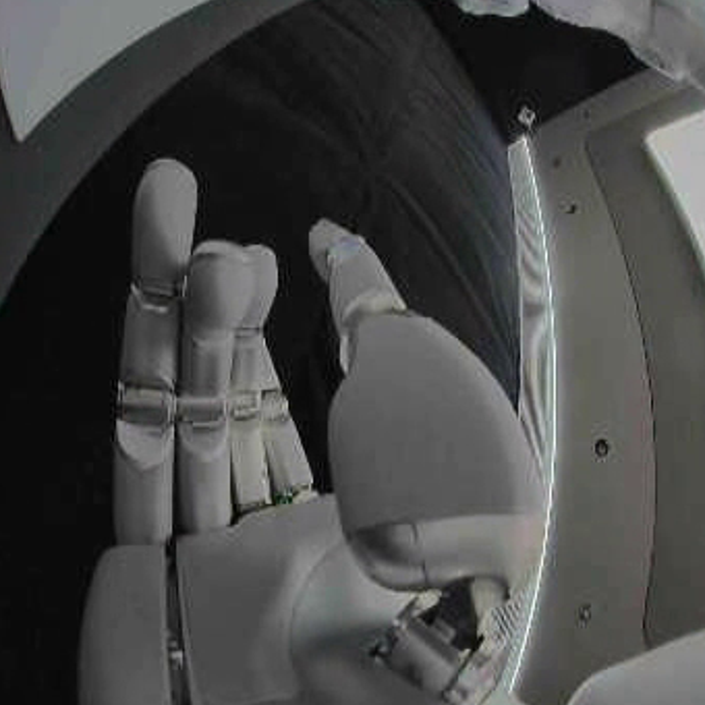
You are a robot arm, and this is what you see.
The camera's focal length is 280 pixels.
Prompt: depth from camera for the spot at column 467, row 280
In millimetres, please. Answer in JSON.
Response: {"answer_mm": 1314}

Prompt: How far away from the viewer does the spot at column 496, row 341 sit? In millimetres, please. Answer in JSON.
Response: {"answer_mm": 1520}

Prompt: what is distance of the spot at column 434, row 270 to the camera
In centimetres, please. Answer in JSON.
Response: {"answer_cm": 109.3}

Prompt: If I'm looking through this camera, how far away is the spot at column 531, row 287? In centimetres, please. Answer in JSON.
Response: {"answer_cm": 196.0}

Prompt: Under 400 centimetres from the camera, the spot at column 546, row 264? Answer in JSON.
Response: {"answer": true}

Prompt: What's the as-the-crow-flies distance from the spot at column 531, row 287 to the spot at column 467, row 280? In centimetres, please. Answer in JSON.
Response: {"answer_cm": 107.9}

